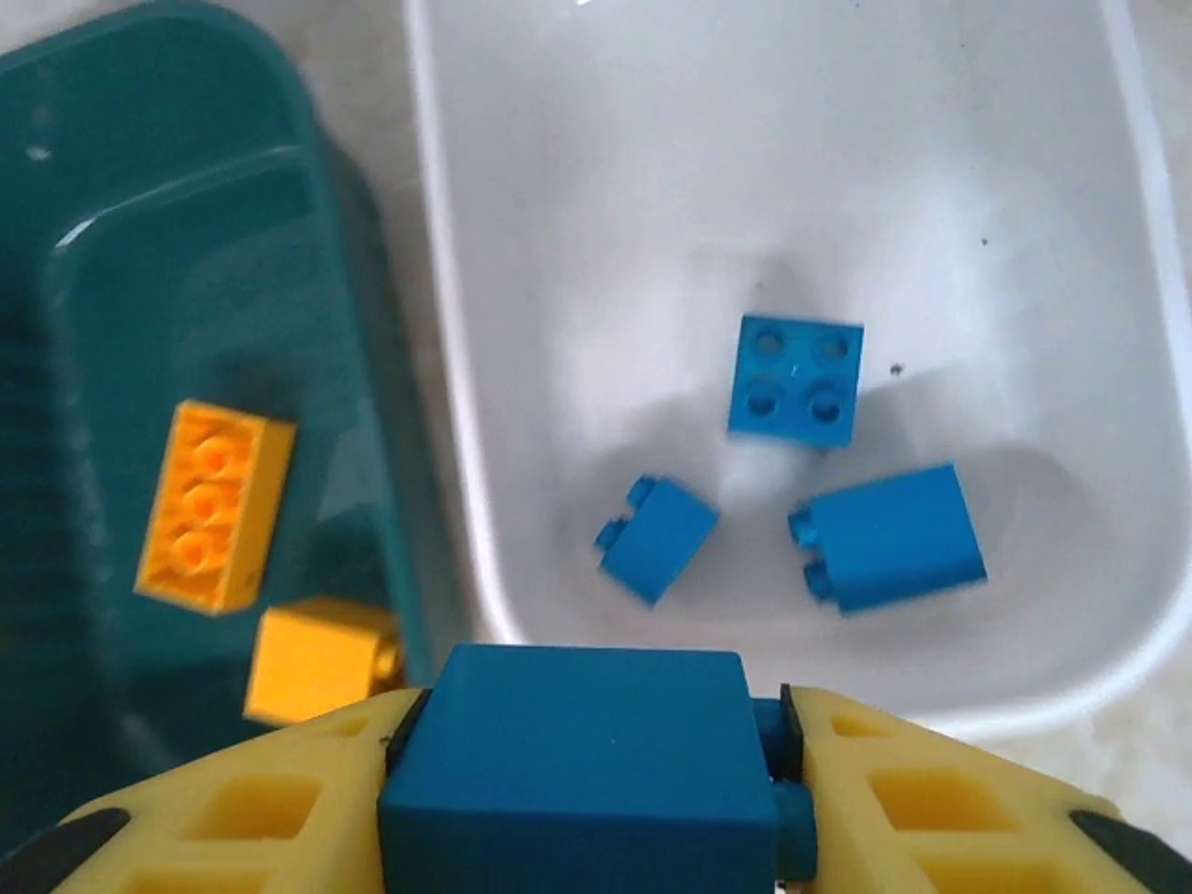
* **object width the blue brick @ column 796, row 364:** 0.031 metres
